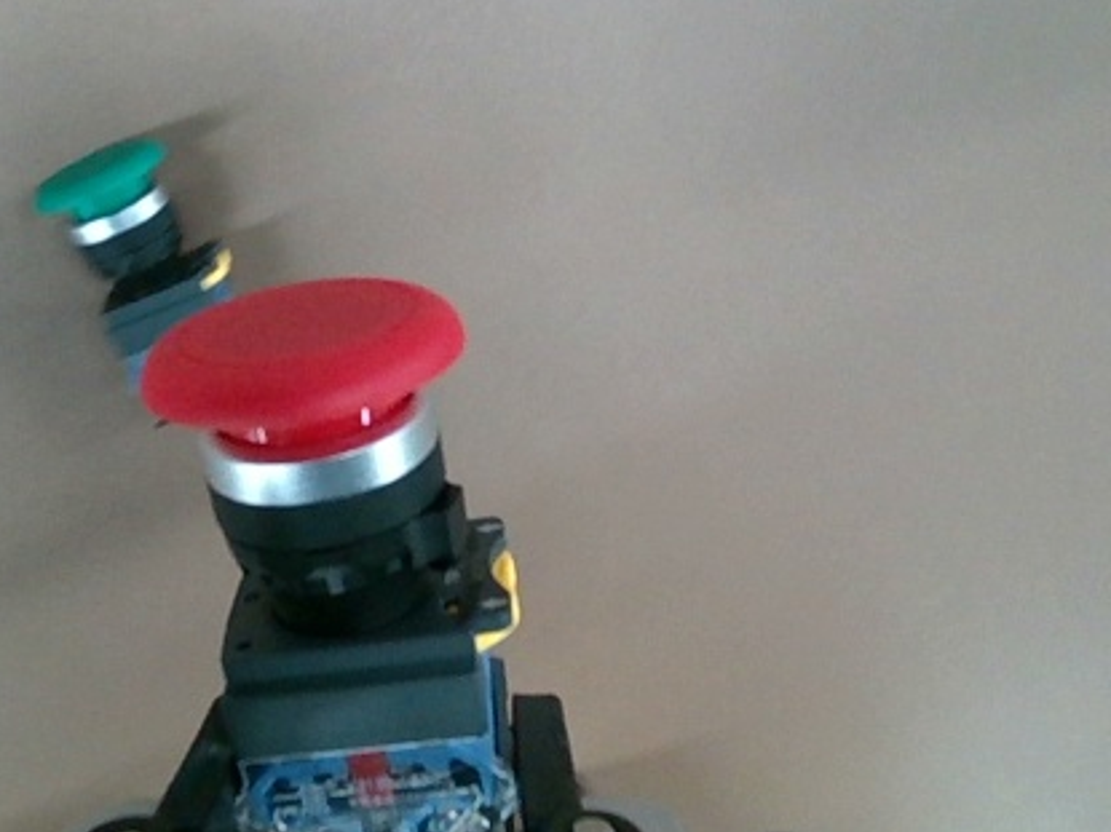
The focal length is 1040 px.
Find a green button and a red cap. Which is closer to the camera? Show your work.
Green button: pixel (105, 180), depth ≈ 27.9 cm
Red cap: pixel (306, 367), depth ≈ 11.8 cm
Compare the depths: 11.8 < 27.9
Closer: red cap
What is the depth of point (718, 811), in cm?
44.5
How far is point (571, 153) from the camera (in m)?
0.324
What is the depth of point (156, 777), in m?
0.402
